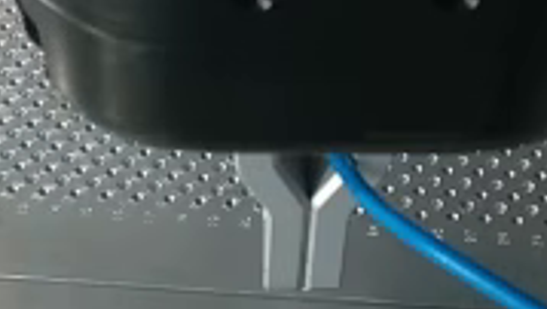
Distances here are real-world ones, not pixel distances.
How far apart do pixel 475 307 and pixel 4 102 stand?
34.3 centimetres

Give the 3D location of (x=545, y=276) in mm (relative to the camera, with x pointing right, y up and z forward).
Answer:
(162, -73, 559)

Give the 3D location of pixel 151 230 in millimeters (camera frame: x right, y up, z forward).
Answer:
(-75, -47, 567)

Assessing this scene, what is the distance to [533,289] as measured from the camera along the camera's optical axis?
21.72 inches

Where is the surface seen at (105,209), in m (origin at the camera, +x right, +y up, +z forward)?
(-0.105, -0.034, 0.576)

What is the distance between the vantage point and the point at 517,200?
60.0 centimetres

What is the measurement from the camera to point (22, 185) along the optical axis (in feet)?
1.929

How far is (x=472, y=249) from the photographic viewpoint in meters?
0.570

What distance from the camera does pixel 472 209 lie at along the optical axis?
1.945 ft

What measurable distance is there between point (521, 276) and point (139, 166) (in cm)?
24.9

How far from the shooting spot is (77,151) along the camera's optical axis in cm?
61.1

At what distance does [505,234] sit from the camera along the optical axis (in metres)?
0.580

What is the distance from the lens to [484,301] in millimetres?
543

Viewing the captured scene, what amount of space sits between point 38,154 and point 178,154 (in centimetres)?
9.2

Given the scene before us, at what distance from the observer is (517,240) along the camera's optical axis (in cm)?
57.7
